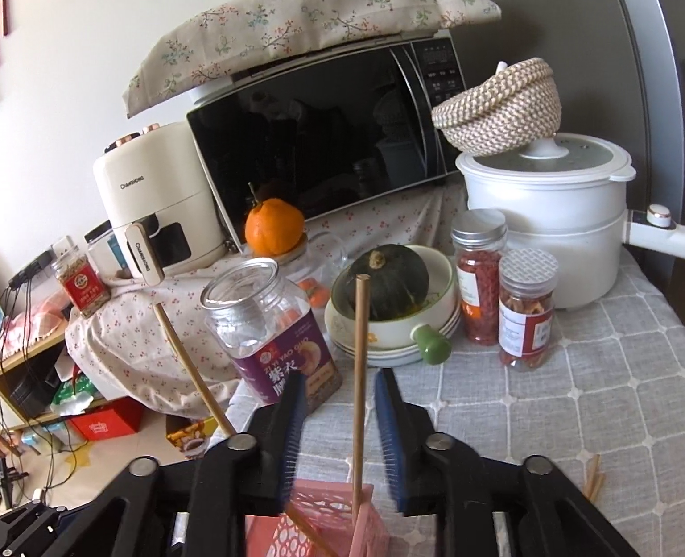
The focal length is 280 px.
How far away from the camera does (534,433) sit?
0.793 feet

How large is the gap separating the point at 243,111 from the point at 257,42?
4.45 inches

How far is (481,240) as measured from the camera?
0.293 m

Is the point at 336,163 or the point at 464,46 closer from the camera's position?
the point at 336,163

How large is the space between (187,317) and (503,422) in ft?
1.751

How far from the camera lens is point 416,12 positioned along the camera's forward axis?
1.242 feet

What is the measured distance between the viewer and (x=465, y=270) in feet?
1.055

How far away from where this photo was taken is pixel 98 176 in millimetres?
492

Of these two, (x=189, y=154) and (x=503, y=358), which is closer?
(x=503, y=358)

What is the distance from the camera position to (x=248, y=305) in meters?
0.287

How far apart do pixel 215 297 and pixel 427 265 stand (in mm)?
250

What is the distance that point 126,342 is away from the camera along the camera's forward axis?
55.9 cm

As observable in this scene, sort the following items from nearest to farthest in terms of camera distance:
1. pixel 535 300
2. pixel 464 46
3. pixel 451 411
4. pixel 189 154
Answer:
pixel 535 300, pixel 451 411, pixel 189 154, pixel 464 46

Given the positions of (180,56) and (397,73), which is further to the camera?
(397,73)

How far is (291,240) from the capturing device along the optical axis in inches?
16.48

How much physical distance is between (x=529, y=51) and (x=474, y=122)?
1.160 ft

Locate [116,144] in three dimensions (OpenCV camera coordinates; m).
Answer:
(-0.463, -0.279, 0.518)

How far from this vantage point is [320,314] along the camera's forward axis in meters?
0.454

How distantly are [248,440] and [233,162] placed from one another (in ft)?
1.568

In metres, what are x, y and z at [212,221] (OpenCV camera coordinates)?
(-0.253, -0.113, 0.604)

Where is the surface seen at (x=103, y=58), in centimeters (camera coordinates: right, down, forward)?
(-63.1, -59.3, 54.7)

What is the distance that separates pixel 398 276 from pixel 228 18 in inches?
17.54

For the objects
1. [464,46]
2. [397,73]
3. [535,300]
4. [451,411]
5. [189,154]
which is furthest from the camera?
[464,46]
